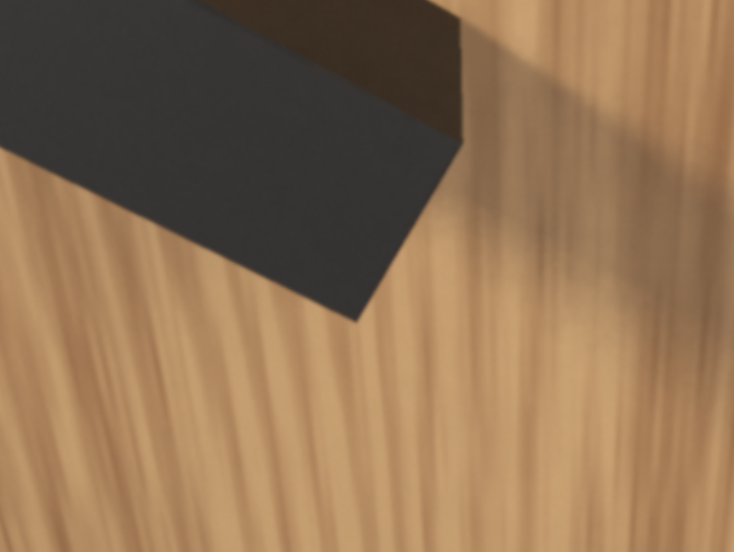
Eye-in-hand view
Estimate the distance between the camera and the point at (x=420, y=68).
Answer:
around 0.22 m
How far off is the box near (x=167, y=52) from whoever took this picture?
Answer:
around 0.19 m
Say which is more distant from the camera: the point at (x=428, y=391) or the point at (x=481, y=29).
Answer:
the point at (x=428, y=391)
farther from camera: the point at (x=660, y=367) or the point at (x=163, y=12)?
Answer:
the point at (x=660, y=367)
